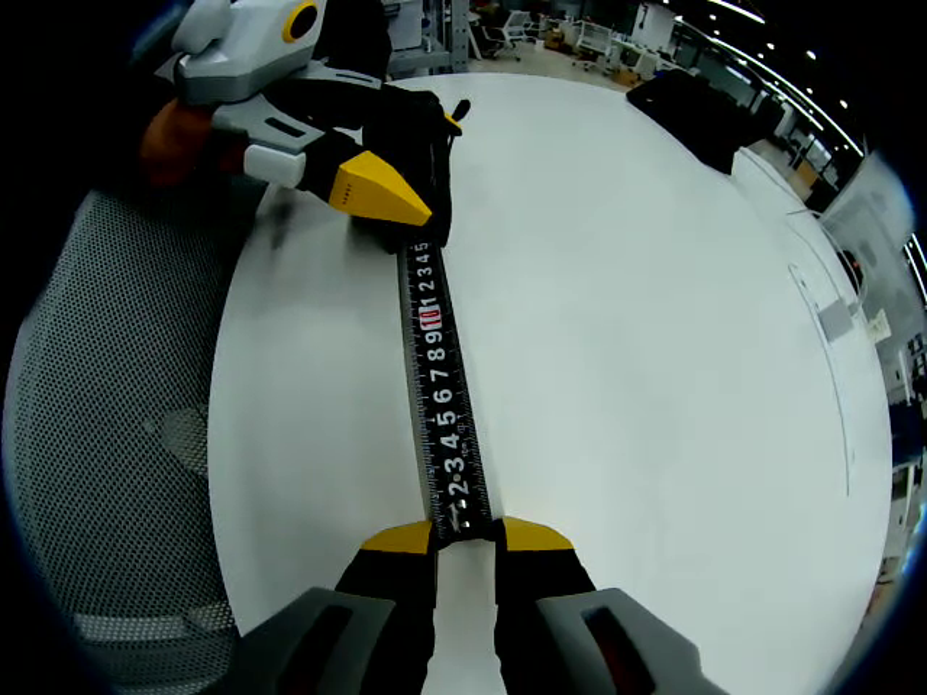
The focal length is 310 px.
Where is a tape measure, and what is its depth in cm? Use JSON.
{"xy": [442, 413], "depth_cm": 12.0}
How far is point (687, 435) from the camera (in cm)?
13.9
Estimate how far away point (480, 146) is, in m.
0.220
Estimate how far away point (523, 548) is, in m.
0.082
